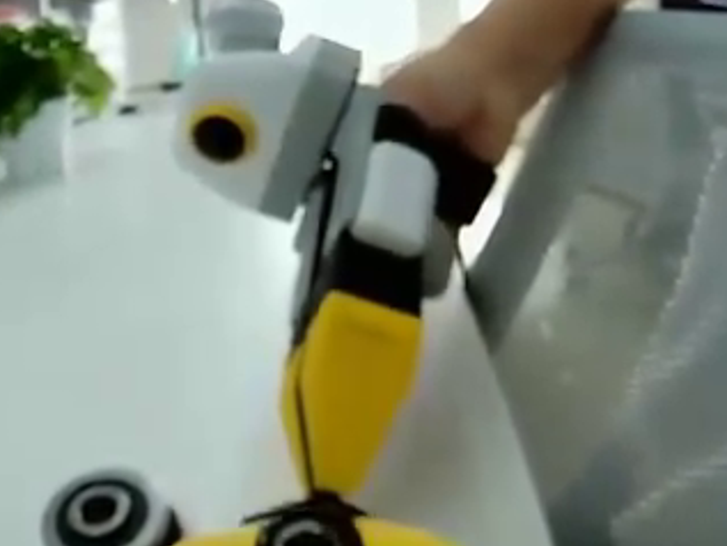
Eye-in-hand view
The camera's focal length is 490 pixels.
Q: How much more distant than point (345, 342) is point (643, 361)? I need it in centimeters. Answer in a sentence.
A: The gap is 5.8 cm.
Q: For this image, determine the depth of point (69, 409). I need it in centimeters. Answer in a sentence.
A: The camera is 18.7 cm from point (69, 409).
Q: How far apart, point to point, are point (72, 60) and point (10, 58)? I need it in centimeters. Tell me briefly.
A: Looks like 10.8 cm.
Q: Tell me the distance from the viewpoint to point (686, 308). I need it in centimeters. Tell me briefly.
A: Maybe 16.6 cm.
